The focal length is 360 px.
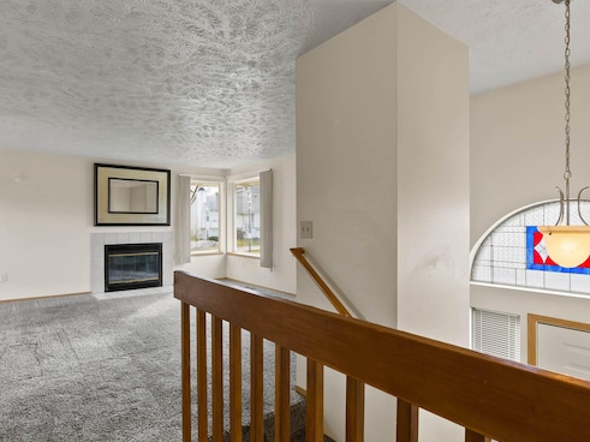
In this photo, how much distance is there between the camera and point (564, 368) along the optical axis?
114 inches

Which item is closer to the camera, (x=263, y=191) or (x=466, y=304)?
(x=466, y=304)

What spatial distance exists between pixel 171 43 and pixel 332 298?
1.86m

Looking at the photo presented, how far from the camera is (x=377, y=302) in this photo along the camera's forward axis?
1935 millimetres

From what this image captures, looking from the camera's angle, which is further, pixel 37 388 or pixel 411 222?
pixel 37 388

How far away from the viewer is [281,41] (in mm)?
2245

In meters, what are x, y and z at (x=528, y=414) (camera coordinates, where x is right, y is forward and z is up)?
(0.39, 0.62, -0.33)

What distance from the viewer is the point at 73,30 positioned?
204 centimetres

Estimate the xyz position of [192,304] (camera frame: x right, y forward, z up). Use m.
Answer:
(-0.47, 1.60, -0.38)

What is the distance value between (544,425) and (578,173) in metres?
2.86

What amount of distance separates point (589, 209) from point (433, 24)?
6.38ft

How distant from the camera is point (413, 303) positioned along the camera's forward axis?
1.93m

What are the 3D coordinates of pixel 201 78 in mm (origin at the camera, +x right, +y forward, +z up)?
(-738, 2777, 1110)

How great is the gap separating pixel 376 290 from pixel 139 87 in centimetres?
246

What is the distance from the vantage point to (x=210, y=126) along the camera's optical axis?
412cm

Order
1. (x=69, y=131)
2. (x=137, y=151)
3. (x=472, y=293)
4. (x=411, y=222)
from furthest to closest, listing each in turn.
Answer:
(x=137, y=151) → (x=69, y=131) → (x=472, y=293) → (x=411, y=222)

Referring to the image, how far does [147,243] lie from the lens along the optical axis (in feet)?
20.5

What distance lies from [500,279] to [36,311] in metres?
5.40

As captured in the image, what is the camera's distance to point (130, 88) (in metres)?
2.93

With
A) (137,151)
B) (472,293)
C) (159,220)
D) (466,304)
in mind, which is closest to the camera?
(466,304)

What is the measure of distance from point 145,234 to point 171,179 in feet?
3.67

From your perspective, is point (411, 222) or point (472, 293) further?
point (472, 293)

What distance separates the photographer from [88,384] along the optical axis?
8.22ft
